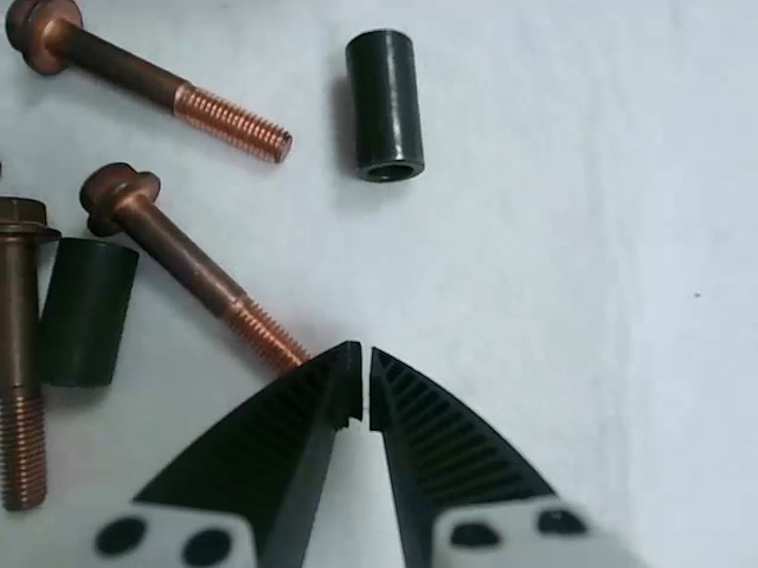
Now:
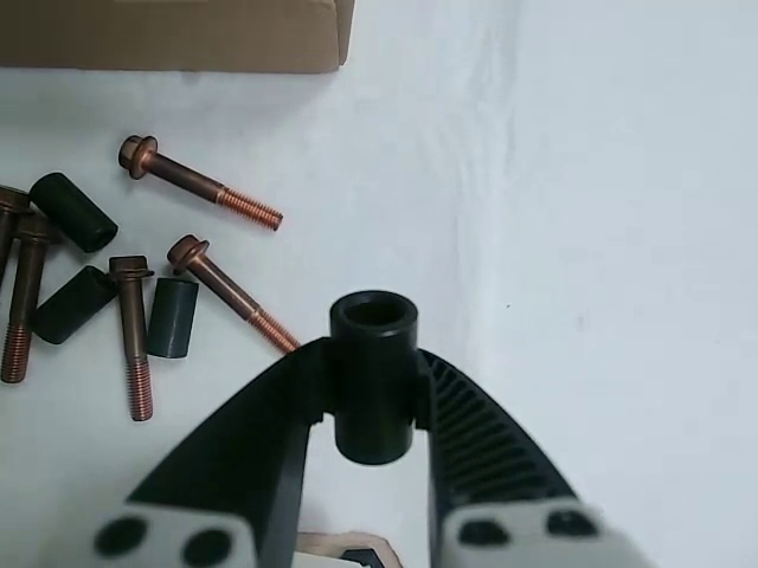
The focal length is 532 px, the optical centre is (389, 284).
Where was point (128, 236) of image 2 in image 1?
[27, 175]
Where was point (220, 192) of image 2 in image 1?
[181, 91]
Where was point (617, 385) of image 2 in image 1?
out of view
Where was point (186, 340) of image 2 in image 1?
[112, 354]
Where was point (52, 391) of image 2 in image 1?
out of view
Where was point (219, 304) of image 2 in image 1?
[177, 292]
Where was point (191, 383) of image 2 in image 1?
[120, 437]
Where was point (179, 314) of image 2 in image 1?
[94, 302]
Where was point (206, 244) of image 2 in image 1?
[153, 180]
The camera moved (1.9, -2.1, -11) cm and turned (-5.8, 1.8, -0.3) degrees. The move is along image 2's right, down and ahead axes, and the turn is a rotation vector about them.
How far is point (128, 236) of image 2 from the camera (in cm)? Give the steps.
Same point in image 1: (27, 175)
Lens distortion: small
Corrected for the turn = (27, 175) rotated by (5.8, -1.8, 0.3) degrees = (-8, 112)
Disparity in x = -8 - 128 = -136 px
Pixels from centre = -8 - 389 = -397 px
Depth = (focal length * move right - pixels from centre * move ahead) / disparity = (532 * 1.9 - (-397) * (-11)) / (-136) = (1010.8 - 4367) / (-136) = -3356.2 / (-136) = 24.7 cm
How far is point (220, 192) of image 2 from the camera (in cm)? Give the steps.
Same point in image 1: (181, 91)
Lens distortion: small
Corrected for the turn = (181, 91) rotated by (5.8, -1.8, 0.3) degrees = (153, 23)
Disparity in y = 23 - 192 = -169 px
Pixels from centre = 23 - 284 = -261 px
Depth = (focal length * move down - pixels from centre * move ahead) / disparity = (532 * (-2.1) - (-261) * (-11)) / (-169) = (-1117.2 - 2871) / (-169) = -3988.2 / (-169) = 23.6 cm
